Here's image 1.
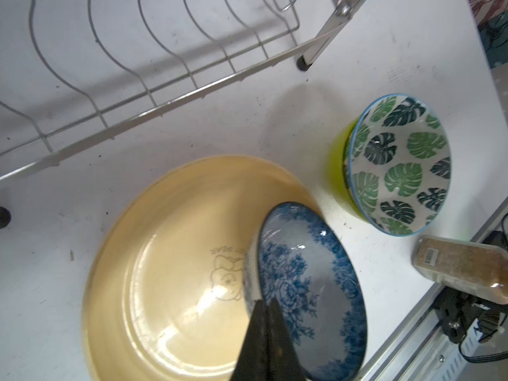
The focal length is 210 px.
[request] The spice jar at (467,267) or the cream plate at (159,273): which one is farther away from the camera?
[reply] the spice jar
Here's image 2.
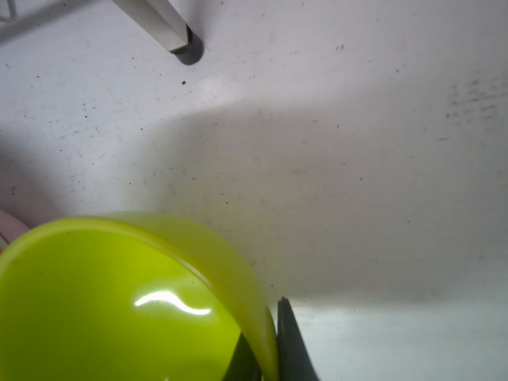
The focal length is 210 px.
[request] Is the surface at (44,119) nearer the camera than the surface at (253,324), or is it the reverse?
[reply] the surface at (253,324)
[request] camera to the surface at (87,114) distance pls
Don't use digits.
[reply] fourteen centimetres
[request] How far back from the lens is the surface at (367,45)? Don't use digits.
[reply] ten centimetres
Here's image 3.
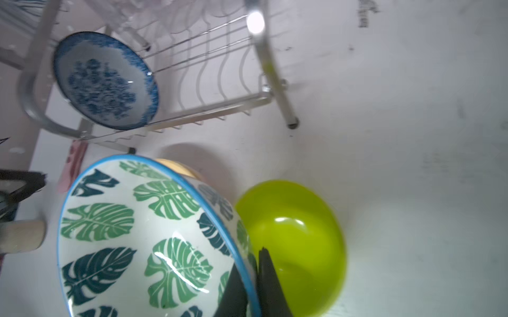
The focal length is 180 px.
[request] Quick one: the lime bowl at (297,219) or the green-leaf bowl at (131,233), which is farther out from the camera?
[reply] the lime bowl
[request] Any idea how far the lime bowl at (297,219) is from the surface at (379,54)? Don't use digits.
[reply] twenty-one centimetres
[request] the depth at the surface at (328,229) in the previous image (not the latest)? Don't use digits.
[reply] eleven centimetres
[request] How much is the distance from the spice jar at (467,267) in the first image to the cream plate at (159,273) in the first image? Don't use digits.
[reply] thirty-three centimetres
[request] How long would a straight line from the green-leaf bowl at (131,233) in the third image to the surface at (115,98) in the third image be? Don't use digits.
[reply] twenty-two centimetres
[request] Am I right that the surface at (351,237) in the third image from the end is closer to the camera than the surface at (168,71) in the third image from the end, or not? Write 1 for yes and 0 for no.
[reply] 0
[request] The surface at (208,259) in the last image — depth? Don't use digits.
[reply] twelve centimetres
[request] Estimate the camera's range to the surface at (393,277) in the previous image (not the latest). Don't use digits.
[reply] ten centimetres
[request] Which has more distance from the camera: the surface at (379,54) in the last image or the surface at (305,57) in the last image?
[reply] the surface at (305,57) in the last image
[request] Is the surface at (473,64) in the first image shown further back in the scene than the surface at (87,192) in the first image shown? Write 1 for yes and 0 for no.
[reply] 1
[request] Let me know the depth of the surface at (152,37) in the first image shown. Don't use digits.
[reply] twenty centimetres
